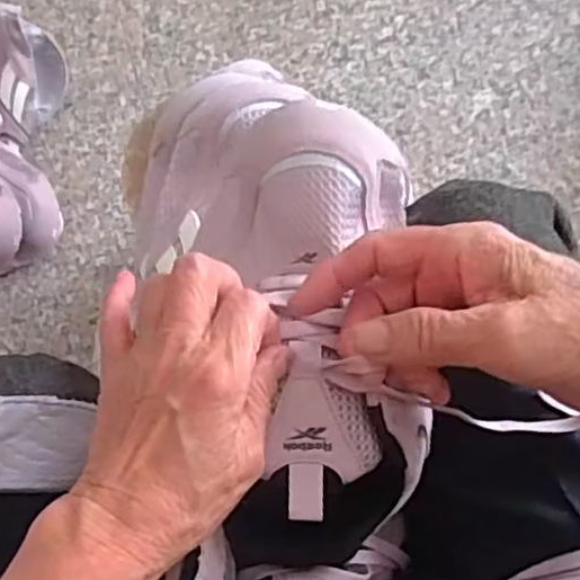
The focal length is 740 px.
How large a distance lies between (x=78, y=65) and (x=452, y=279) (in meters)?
0.78

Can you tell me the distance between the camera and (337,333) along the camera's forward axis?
36.1 centimetres

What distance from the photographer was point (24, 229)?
84.5cm

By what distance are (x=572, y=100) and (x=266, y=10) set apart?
379 mm

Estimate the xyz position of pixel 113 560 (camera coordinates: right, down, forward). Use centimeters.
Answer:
(-7.0, 10.8, 27.7)

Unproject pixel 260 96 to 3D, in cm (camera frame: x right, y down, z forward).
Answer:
(-2.1, -11.0, 46.4)

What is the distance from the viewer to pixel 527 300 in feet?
1.01

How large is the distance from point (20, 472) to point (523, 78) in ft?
2.64

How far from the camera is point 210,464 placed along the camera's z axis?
0.30 m

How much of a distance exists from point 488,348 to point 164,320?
0.433 ft

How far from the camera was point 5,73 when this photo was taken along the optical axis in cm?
85.4

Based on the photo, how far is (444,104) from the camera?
971 mm

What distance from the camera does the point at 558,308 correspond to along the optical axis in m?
0.30

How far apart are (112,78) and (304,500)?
76.6 cm

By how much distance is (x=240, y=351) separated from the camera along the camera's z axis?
12.39 inches

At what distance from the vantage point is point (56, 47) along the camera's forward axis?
94.9cm

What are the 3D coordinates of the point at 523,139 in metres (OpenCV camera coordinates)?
(0.263, -0.165, 0.962)
